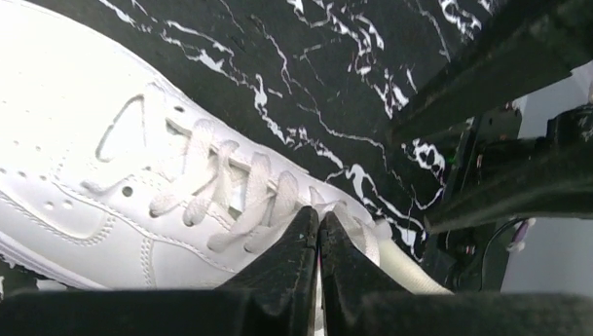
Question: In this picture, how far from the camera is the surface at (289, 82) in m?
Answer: 0.297 m or so.

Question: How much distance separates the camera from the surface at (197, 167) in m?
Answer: I'd say 0.167 m.

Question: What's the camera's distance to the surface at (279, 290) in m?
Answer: Maybe 0.081 m.

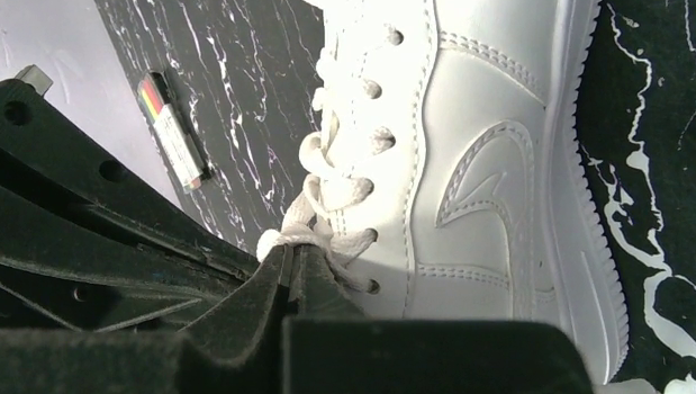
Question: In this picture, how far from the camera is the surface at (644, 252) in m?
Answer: 0.181 m or so.

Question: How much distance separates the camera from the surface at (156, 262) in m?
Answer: I'd say 0.149 m.

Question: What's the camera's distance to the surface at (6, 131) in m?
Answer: Maybe 0.141 m.

